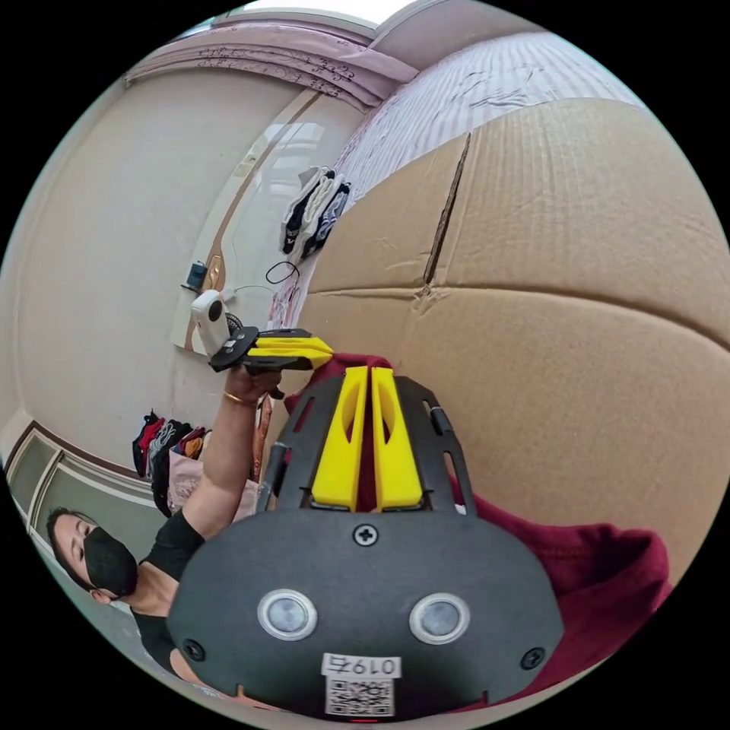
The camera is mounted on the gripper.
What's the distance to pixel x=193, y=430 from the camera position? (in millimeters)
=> Approx. 1039mm
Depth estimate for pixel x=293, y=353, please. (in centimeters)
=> Approx. 22.9cm
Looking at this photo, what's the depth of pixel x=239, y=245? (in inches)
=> Approx. 32.5in
